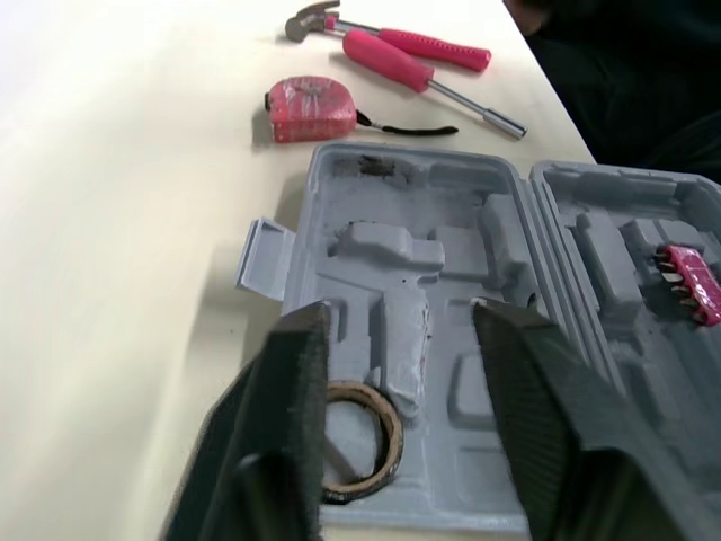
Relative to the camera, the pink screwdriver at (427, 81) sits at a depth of 14 inches.
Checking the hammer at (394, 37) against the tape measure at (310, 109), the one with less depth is the tape measure.
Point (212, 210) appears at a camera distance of 10 inches.
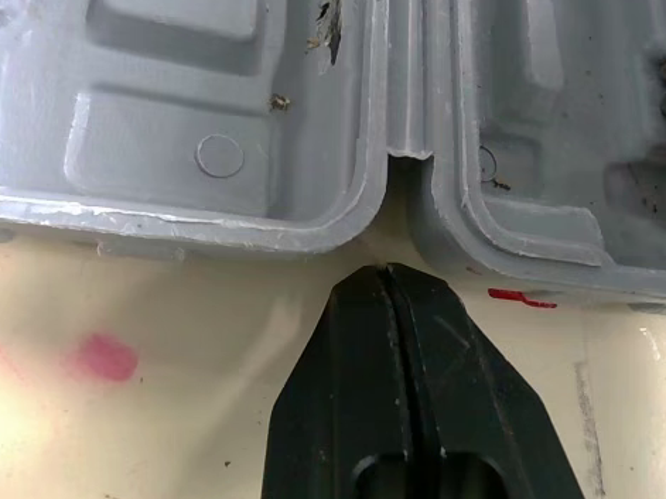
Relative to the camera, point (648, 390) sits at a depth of 5 inches.
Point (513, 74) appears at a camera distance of 4 inches.
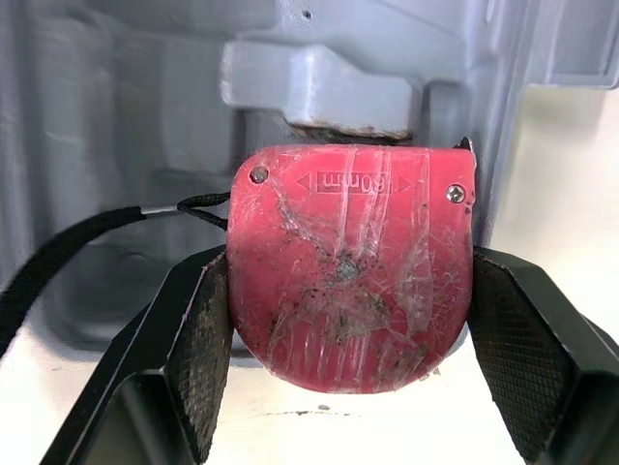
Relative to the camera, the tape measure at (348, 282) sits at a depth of 3 inches.
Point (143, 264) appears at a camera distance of 4 inches.
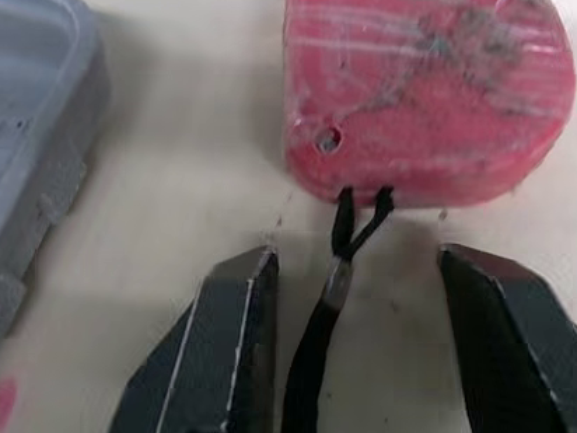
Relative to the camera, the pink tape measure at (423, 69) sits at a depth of 4 inches.
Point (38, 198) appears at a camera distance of 4 inches.
